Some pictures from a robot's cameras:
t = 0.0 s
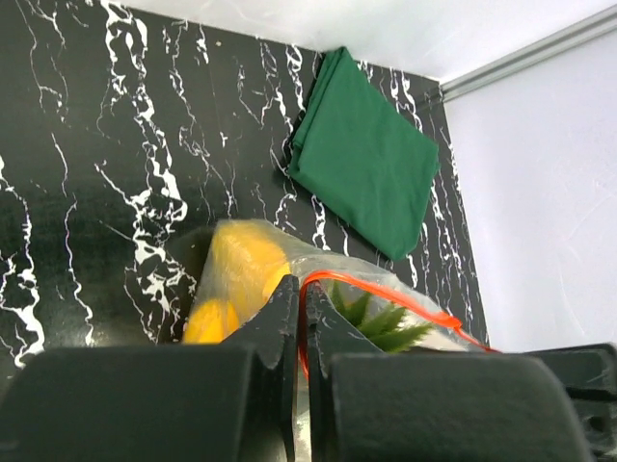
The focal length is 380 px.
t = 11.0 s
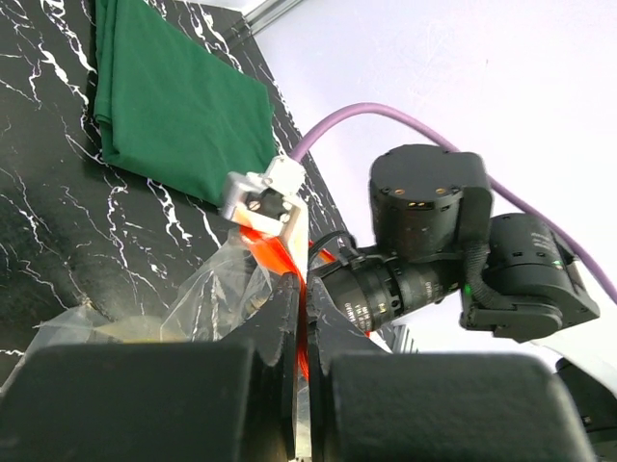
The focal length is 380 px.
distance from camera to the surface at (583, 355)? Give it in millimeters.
287 mm
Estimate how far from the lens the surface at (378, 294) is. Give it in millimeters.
254 mm
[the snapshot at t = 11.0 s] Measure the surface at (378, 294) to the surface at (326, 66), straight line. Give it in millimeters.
575 mm
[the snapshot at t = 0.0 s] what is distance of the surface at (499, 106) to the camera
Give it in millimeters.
717 mm
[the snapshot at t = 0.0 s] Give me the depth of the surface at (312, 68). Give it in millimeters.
520 mm
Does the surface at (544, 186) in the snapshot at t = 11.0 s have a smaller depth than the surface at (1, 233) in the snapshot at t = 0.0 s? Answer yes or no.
no
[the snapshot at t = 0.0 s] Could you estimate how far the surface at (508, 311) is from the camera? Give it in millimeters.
759 mm
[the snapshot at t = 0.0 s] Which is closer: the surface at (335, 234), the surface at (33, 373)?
the surface at (33, 373)
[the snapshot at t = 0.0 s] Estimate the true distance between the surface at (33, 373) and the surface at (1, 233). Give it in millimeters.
321 mm
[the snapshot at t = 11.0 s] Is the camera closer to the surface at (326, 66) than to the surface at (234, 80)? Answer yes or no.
no
